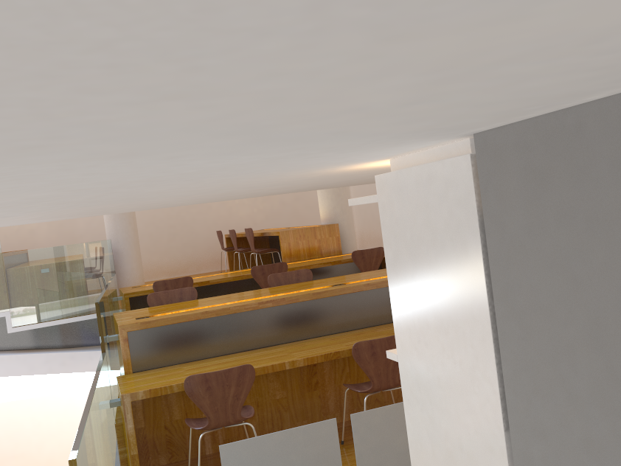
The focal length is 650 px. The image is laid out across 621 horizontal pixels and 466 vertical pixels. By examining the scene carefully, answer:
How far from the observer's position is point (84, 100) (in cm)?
40

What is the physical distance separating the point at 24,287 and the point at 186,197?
561 centimetres

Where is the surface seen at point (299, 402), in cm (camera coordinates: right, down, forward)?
(-8, 115, 444)

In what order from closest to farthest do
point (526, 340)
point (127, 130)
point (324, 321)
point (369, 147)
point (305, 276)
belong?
1. point (127, 130)
2. point (526, 340)
3. point (369, 147)
4. point (324, 321)
5. point (305, 276)

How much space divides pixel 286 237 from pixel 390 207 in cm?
651

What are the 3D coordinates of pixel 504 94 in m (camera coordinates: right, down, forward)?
(0.18, -0.13, 0.61)

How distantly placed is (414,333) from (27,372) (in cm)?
640

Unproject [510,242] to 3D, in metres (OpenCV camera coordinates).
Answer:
(0.28, 0.01, 0.93)

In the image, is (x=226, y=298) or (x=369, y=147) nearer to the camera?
(x=369, y=147)

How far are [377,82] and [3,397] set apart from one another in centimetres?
1117

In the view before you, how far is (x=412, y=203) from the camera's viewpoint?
1191 millimetres

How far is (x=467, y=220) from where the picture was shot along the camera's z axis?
1033 mm

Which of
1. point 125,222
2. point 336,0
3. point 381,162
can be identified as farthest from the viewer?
point 125,222

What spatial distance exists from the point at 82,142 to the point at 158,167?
0.31 metres

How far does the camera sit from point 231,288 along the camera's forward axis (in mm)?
7492

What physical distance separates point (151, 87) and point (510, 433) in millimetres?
845

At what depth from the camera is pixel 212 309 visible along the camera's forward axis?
14.1 ft

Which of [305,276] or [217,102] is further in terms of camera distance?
[305,276]

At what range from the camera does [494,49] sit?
0.41 meters

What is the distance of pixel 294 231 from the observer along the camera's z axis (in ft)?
25.6

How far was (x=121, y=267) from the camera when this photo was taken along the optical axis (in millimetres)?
8850

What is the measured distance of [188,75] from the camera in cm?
37

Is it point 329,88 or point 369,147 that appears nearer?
point 329,88
